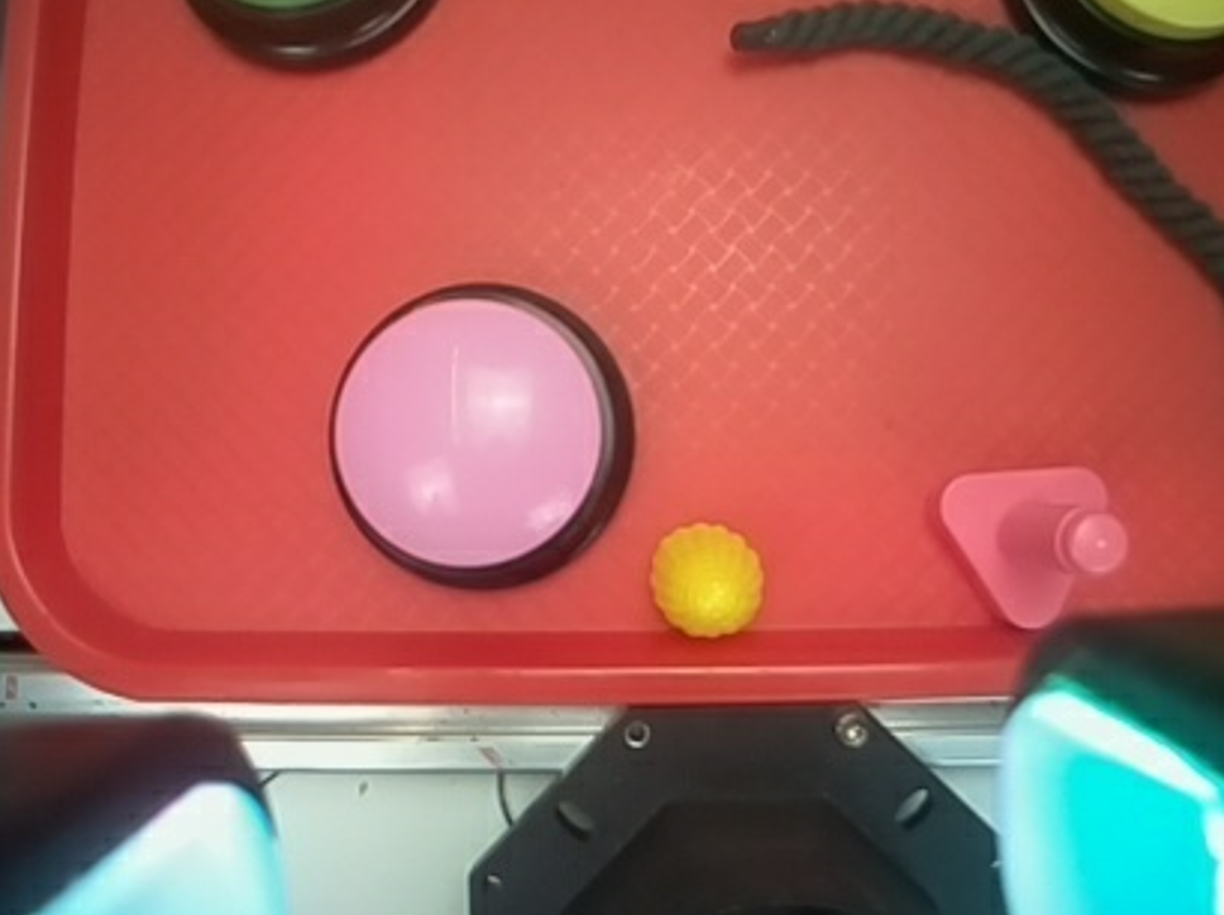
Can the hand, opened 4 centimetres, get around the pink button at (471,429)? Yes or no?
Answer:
no
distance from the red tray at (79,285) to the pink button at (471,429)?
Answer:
13.8 centimetres
